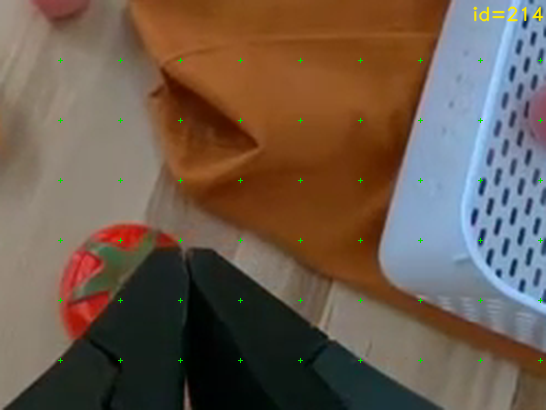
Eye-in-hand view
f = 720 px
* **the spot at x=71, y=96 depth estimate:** 12.3 inches.
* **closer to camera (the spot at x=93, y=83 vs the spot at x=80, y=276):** The spot at x=80, y=276.
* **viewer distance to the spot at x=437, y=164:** 10.8 inches.
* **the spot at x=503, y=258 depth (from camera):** 13.2 inches.
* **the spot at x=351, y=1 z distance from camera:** 13.3 inches.
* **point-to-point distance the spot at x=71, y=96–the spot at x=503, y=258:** 8.0 inches.
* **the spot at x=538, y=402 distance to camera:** 13.3 inches.
